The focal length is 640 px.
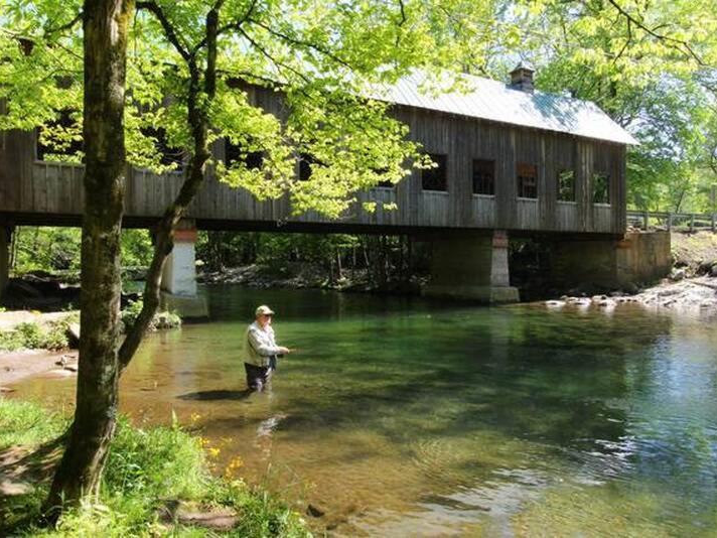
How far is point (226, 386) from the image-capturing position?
10.7 meters

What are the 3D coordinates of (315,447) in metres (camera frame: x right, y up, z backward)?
(-0.50, -2.10, -7.50)

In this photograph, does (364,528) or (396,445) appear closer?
(364,528)

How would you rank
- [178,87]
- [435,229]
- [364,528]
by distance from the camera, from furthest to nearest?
1. [435,229]
2. [178,87]
3. [364,528]

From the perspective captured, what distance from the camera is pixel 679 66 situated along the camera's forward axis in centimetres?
595

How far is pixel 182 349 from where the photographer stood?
14.8 meters

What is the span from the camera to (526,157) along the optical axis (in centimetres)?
2842

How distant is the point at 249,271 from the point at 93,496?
4859 cm

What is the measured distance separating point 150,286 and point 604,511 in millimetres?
4581

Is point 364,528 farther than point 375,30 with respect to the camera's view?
No

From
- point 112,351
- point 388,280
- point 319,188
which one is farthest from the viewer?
point 388,280

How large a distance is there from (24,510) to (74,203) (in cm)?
1658

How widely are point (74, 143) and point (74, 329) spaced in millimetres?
8248

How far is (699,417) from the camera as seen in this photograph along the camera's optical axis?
353 inches

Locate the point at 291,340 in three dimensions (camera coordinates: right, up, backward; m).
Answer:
(-1.77, -1.88, -16.92)

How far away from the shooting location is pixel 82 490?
3.79 metres

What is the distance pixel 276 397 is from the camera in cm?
999

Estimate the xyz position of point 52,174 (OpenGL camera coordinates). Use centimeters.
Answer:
(-886, 273, -1866)

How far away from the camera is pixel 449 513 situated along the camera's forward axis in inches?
224

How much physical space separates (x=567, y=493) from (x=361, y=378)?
5.87 metres

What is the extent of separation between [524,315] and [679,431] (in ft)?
49.7

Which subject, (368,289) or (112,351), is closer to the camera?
(112,351)

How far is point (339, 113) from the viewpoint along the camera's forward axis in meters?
7.42
